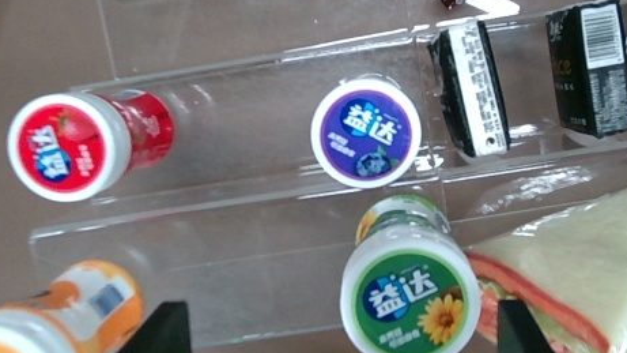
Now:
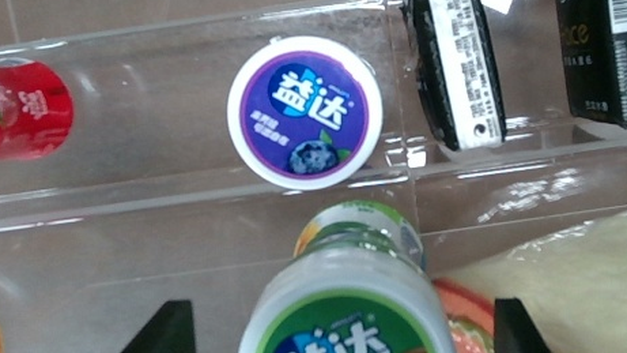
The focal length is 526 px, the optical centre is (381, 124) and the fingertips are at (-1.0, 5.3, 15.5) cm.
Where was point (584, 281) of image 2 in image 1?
[564, 245]
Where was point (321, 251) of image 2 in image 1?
[385, 228]
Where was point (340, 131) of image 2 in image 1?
[392, 146]
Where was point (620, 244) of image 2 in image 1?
[591, 221]
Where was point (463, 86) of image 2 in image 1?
[477, 109]
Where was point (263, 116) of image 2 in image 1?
[336, 136]
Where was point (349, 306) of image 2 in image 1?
[411, 260]
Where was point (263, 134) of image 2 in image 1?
[337, 149]
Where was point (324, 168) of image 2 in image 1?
[380, 172]
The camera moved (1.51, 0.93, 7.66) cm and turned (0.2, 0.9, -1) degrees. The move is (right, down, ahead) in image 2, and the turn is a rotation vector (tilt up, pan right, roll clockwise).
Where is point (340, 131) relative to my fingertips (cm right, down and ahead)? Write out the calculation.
Same point in image 1: (392, 146)
Lens distortion: small
With the camera's turn undone = (392, 146) rotated by (-0.2, -0.9, 1) degrees = (383, 148)
Shift in x = 383 - 340 = 43 px
Pixels from centre = 383 - 381 = 2 px
Depth = (focal length * move right - pixels from centre * move ahead) / shift = (526 * 1.51 - 2 * 7.66) / 43 = (794.26 - 15.32) / 43 = 778.94 / 43 = 18.1 cm
Right of the camera = (x - centre x) * depth / focal length = (340 - 381) * 18.1 / 526 = -1.4 cm
Down from the camera = (y - centre y) * depth / focal length = (131 - 124) * 18.1 / 526 = 0.2 cm
Offset = (right, down, depth) - fingertips = (-1.4, 0.2, 18.1) - (-1.0, 5.3, 15.5) = (-0.4, -5.1, 2.6) cm
If I closed now, would that point be between the fingertips? no
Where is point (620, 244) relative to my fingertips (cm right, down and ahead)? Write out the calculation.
Same point in image 1: (591, 221)
Lens distortion: small
With the camera's turn undone = (591, 221) rotated by (-0.2, -0.9, 1) degrees = (580, 226)
Shift in x = 580 - 620 = -40 px
Pixels from centre = 580 - 381 = 199 px
Depth = (focal length * move right - pixels from centre * move ahead) / shift = (526 * 1.51 - 199 * 7.66) / (-40) = (794.26 - 1524.34) / (-40) = -730.08 / (-40) = 18.3 cm
Right of the camera = (x - centre x) * depth / focal length = (620 - 381) * 18.3 / 526 = 8.3 cm
Down from the camera = (y - centre y) * depth / focal length = (244 - 124) * 18.3 / 526 = 4.2 cm
Offset = (right, down, depth) - fingertips = (8.3, 4.2, 18.3) - (-1.0, 5.3, 15.5) = (9.3, -1.1, 2.8) cm
If I closed now, would that point be between the fingertips? no
